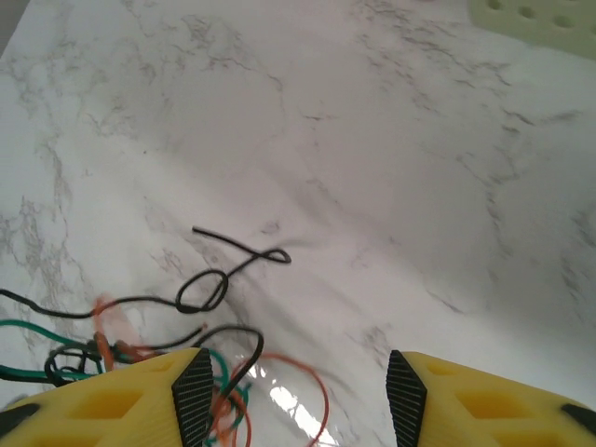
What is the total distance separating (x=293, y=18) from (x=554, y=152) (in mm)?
178

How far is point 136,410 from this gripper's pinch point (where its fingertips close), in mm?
42

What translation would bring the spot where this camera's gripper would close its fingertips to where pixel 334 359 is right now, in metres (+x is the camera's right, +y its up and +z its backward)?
(0.018, -0.032, -0.093)

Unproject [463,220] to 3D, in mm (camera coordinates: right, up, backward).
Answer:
(77, 3, -171)

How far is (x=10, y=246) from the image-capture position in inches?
13.76

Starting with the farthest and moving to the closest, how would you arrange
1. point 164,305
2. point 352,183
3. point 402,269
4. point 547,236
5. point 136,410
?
point 164,305, point 352,183, point 402,269, point 547,236, point 136,410

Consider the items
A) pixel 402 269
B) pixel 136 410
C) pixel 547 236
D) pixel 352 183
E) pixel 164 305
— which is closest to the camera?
pixel 136 410

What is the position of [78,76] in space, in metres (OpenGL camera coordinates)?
(-0.213, 0.145, -0.354)

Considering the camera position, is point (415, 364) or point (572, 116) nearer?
point (415, 364)

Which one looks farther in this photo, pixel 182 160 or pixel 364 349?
pixel 182 160

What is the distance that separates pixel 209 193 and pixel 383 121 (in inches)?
4.76

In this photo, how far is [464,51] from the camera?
0.612 ft

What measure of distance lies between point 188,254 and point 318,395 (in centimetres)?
12.2

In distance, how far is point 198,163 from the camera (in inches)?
10.10

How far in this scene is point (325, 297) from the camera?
0.640 ft

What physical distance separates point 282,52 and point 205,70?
0.218ft

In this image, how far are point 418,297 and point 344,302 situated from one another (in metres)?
0.04

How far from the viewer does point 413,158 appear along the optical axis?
0.19 m

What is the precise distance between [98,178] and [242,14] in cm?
17.6

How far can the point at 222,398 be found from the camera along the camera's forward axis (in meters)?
0.20

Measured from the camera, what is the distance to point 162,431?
2.53 inches

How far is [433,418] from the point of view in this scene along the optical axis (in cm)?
6.4

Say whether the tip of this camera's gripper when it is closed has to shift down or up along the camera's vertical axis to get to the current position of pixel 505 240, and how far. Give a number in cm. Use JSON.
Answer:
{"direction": "up", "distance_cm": 2.9}

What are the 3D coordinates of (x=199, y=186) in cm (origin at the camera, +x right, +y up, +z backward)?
(-6.7, 2.7, -25.2)

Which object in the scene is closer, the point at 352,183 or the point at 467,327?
the point at 467,327

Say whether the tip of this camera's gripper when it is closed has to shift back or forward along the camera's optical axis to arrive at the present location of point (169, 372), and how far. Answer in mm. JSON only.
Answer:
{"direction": "back", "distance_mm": 17}

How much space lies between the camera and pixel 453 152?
180mm
